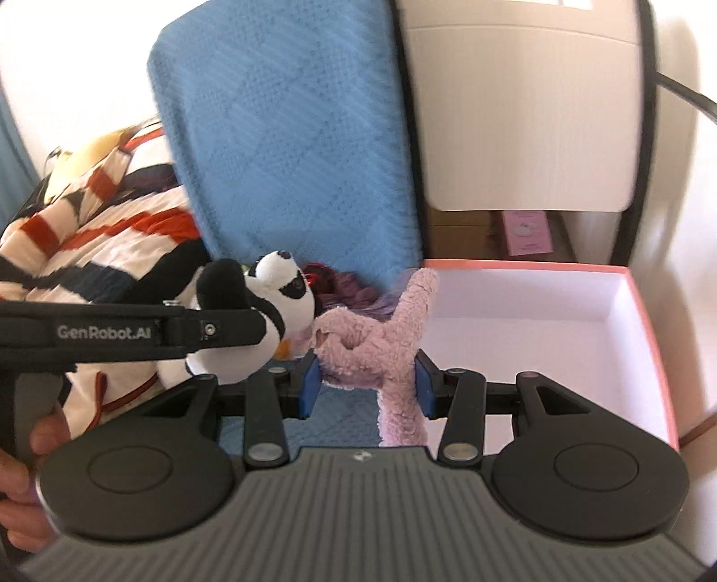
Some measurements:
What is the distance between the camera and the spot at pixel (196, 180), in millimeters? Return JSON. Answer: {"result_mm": 407}
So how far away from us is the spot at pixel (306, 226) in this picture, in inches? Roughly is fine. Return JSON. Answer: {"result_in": 15}
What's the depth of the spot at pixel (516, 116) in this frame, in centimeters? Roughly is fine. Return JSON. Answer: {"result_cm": 28}
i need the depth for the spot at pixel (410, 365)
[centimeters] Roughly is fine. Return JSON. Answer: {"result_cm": 12}
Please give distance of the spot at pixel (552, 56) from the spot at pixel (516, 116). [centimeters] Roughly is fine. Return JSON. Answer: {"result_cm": 8}
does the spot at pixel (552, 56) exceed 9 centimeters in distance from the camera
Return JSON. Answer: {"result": true}
